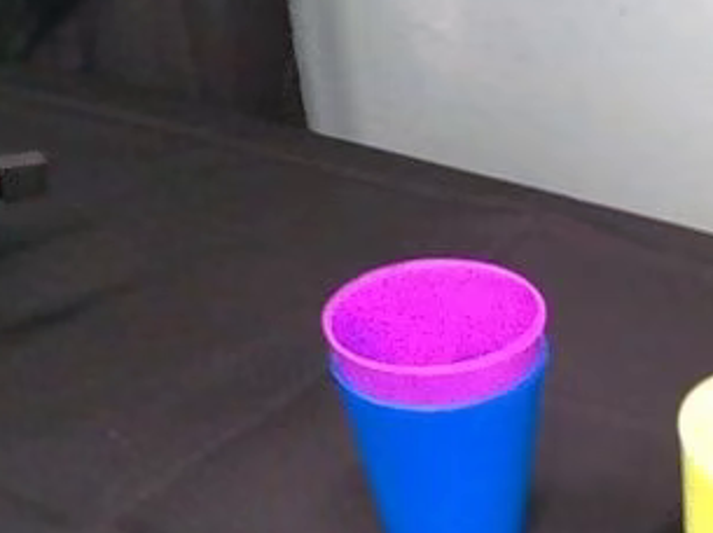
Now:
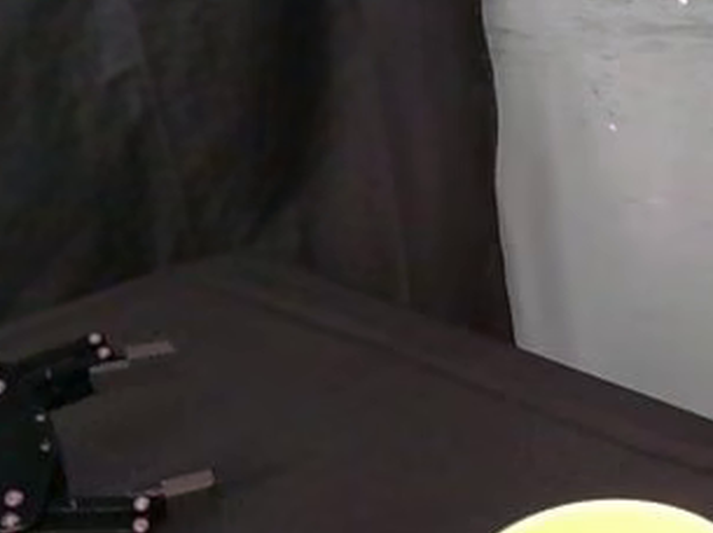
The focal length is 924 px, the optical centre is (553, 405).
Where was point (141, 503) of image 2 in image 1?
out of view
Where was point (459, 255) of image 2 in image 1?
[253, 76]
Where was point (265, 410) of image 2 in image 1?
[68, 182]
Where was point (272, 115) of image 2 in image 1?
out of view
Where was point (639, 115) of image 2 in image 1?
out of view
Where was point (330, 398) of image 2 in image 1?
[136, 172]
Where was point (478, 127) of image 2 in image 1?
out of view
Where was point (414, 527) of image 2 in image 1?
[231, 257]
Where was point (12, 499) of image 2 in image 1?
out of view
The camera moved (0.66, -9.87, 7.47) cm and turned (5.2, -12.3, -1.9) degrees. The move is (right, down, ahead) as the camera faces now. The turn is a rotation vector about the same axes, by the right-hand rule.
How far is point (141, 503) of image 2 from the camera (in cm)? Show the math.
In image 1: out of view, so can't triangulate
Estimated depth ~ 33.4 cm
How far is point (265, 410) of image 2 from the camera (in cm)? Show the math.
In image 1: (68, 182)
Lens distortion: small
With the camera's turn undone = (68, 182) rotated by (-5.2, 12.3, 1.9) degrees = (310, 272)
Disparity in y = 272 - 410 = -138 px
Pixels from centre = 272 - 405 = -133 px
Depth = (focal length * move down - pixels from centre * move ahead) / disparity = (924 * (-9.87) - (-133) * 7.47) / (-138) = (-9119.88 - (-993.51)) / (-138) = -8126.37 / (-138) = 58.9 cm
